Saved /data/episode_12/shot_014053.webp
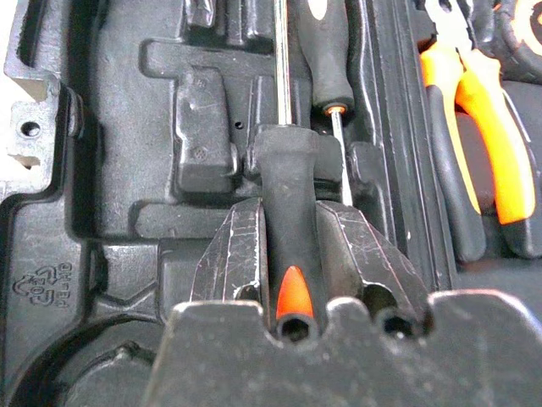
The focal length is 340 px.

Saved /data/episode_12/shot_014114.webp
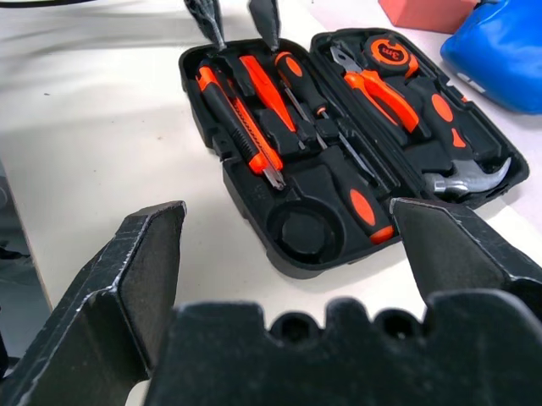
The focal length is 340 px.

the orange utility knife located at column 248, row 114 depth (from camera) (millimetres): 291
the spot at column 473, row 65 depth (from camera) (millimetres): 383
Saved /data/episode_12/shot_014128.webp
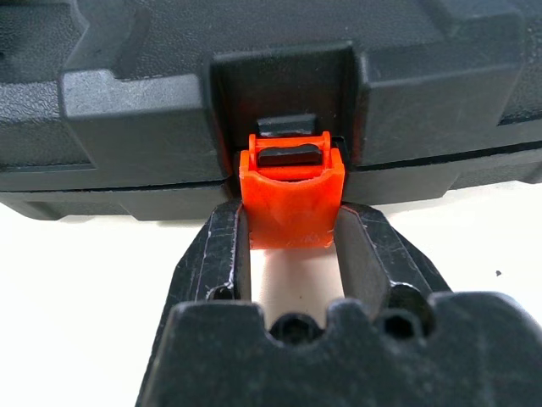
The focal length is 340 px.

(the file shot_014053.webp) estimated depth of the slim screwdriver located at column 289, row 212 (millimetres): 106
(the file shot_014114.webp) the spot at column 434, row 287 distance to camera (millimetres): 83
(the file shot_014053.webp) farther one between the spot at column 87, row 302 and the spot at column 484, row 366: spot at column 87, row 302
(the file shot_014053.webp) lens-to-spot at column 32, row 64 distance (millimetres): 109
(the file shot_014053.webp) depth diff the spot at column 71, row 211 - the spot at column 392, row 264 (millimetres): 35
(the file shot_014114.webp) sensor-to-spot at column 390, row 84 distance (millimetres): 355
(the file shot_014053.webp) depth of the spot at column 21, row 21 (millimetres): 108
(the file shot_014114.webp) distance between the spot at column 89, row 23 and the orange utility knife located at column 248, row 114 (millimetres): 212
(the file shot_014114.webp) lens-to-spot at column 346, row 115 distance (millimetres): 316
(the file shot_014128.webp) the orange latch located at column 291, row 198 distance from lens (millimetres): 96
